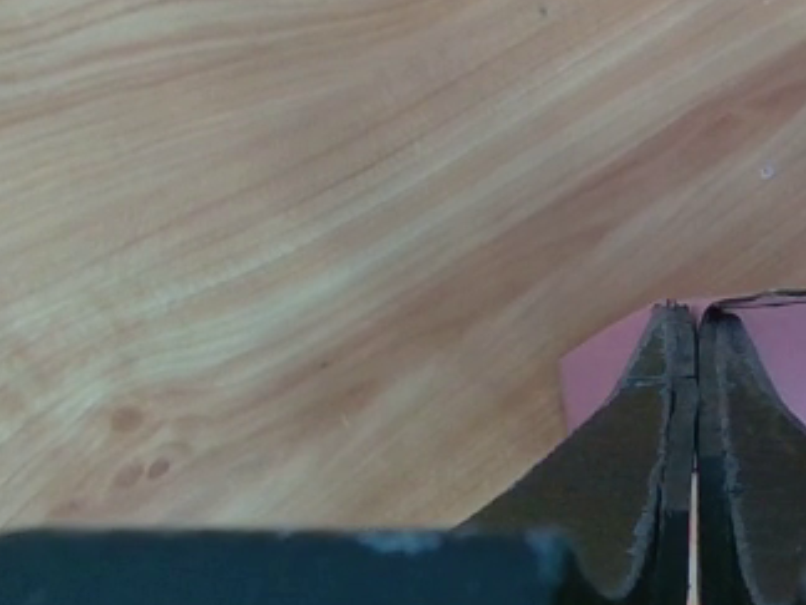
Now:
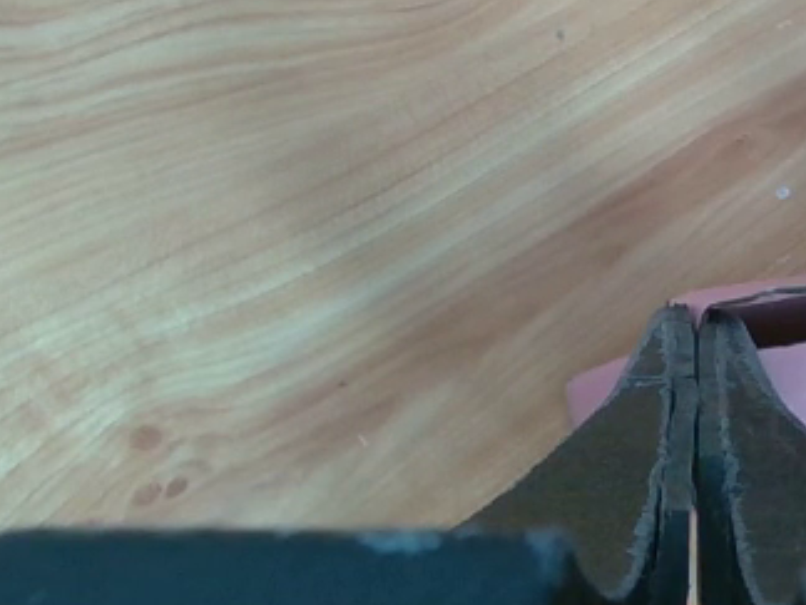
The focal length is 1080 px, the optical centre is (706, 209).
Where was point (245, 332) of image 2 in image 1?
[225, 313]
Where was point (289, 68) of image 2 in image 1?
[267, 44]
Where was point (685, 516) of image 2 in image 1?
on the gripper
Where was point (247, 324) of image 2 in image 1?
[227, 305]
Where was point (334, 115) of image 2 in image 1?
[314, 92]
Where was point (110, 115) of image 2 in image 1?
[85, 92]
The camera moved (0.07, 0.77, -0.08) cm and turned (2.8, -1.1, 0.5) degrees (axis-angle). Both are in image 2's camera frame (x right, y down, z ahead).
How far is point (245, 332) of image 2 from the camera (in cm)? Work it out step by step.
In image 1: (225, 313)
Lens distortion: small
Corrected for the turn = (225, 313) rotated by (-2.8, 1.1, -0.5) degrees = (248, 370)
Parallax in y = 370 - 332 = 38 px
Pixels from centre = 370 - 209 = 161 px
Depth = (focal length * move down - pixels from centre * move ahead) / parallax = (1080 * 0.77 - 161 * (-0.08)) / 38 = (831.6 - (-12.88)) / 38 = 844.48 / 38 = 22.2 cm
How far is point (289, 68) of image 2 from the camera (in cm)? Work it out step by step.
In image 1: (267, 44)
Lens distortion: small
Corrected for the turn = (267, 44) rotated by (-2.8, 1.1, -0.5) degrees = (292, 102)
Parallax in y = 102 - 68 = 34 px
Pixels from centre = 102 - 209 = -107 px
Depth = (focal length * move down - pixels from centre * move ahead) / parallax = (1080 * 0.77 - (-107) * (-0.08)) / 34 = (831.6 - 8.56) / 34 = 823.04 / 34 = 24.2 cm
